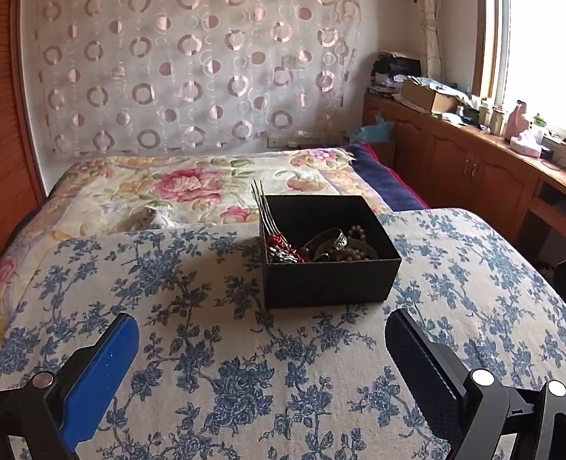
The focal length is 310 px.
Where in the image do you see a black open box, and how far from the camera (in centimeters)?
(328, 283), 27.4 centimeters

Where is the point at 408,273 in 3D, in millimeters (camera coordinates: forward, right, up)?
(338, 147, -51)

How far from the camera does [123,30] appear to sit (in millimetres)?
1445

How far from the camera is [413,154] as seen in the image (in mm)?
1753

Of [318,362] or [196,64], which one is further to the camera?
[196,64]

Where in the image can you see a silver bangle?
[325, 240]

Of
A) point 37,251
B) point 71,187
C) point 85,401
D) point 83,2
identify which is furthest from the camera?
point 83,2

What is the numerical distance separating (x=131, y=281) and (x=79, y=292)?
0.209ft

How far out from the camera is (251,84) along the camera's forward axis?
1.90 metres

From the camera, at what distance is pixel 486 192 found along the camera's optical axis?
4.133 ft

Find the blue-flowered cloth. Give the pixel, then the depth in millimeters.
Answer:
[243,428], 186 millimeters

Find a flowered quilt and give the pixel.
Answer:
(188, 181)

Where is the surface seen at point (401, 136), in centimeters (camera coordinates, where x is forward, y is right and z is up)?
(183.8, 77.5, 60.0)

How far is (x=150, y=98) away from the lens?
5.738 ft

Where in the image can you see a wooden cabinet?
(488, 167)

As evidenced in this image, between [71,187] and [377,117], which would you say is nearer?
[71,187]

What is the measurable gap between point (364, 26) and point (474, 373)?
2.40m

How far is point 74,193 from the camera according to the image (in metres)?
0.96

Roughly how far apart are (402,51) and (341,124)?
32.48 inches

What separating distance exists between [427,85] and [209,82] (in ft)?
4.50

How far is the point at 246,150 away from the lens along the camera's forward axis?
2.15m

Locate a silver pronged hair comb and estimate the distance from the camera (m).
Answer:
[263, 212], 0.328 m

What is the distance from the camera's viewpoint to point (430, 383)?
75 mm
